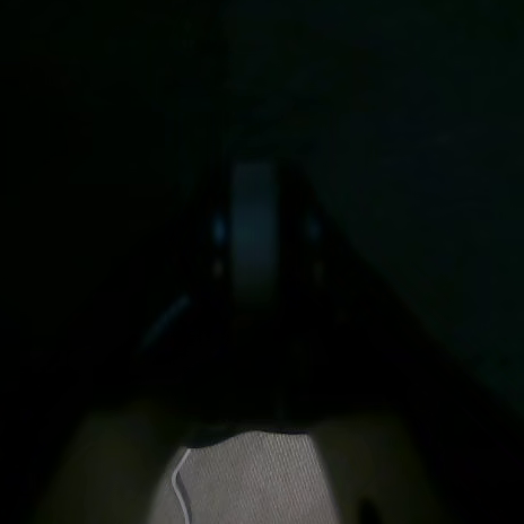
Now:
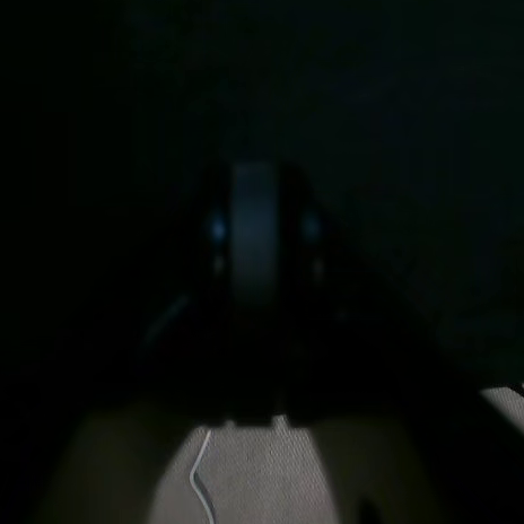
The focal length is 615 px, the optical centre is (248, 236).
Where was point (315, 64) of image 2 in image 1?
[398, 103]
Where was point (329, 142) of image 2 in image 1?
[400, 178]
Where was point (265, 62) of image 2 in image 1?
[352, 95]
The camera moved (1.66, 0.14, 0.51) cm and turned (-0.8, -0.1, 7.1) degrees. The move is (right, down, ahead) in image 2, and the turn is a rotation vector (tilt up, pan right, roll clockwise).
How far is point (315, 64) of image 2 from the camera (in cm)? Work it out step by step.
In image 1: (398, 103)
Lens distortion: small
With the camera's turn undone = (398, 103) rotated by (0.8, 0.1, -7.1) degrees = (381, 76)
Disparity in x = 381 - 315 = 66 px
Pixels from centre = 381 - 248 = 133 px
Depth = (focal length * move right - pixels from centre * move ahead) / disparity = (615 * 1.66 - 133 * 0.51) / 66 = (1020.9 - 67.83) / 66 = 953.07 / 66 = 14.4 cm
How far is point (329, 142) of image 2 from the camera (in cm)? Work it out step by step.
In image 1: (400, 178)
Lens distortion: small
With the camera's turn undone = (400, 178) rotated by (0.8, 0.1, -7.1) degrees = (392, 151)
Disparity in x = 392 - 329 = 63 px
Pixels from centre = 392 - 248 = 144 px
Depth = (focal length * move right - pixels from centre * move ahead) / disparity = (615 * 1.66 - 144 * 0.51) / 63 = (1020.9 - 73.44) / 63 = 947.46 / 63 = 15.0 cm
